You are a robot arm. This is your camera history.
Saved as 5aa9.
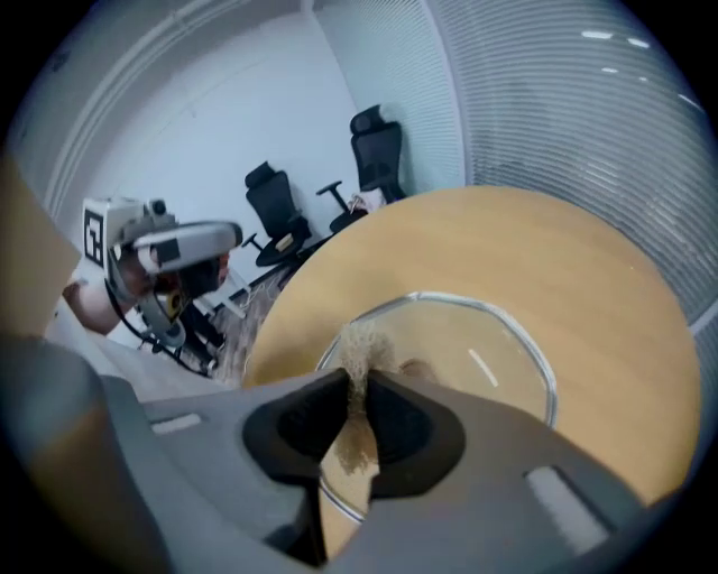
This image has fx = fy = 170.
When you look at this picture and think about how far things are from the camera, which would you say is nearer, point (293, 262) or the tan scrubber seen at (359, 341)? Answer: The tan scrubber seen at (359, 341)
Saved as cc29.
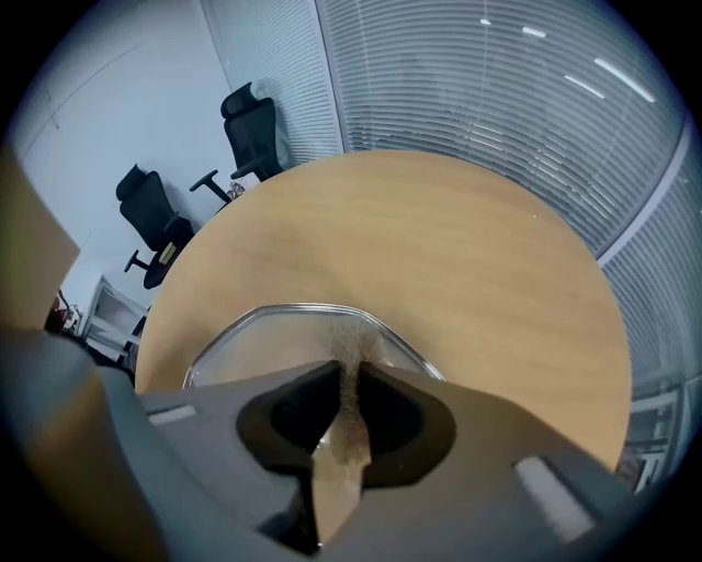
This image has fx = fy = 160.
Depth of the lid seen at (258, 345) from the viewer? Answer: 16.5 cm
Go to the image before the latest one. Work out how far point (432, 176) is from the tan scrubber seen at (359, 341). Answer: 121.9 cm
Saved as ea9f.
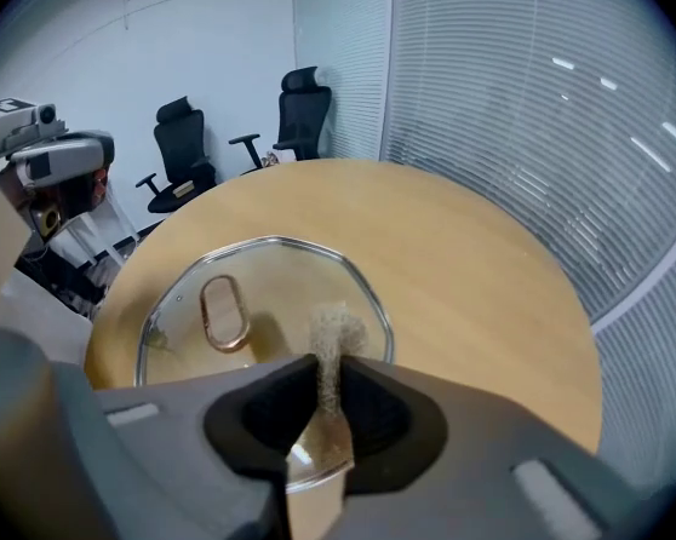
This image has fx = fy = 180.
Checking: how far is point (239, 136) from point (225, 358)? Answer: 196.2 cm
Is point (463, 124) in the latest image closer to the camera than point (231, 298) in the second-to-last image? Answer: No
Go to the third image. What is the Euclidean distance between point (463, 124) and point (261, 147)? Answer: 173.2 cm
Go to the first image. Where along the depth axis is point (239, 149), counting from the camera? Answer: 117.4 cm
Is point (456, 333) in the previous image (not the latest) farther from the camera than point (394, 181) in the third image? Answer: No
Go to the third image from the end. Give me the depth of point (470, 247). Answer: 30.8 cm
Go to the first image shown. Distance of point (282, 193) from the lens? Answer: 143.7 cm
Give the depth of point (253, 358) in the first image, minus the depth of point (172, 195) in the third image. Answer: -77.0 cm
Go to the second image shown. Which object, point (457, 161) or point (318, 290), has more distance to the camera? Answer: Point (457, 161)
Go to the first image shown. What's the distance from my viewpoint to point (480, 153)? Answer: 55.2 cm
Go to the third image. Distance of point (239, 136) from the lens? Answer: 134.6 cm
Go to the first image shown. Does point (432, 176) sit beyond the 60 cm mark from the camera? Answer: Yes
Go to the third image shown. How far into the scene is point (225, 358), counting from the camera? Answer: 16.6 cm
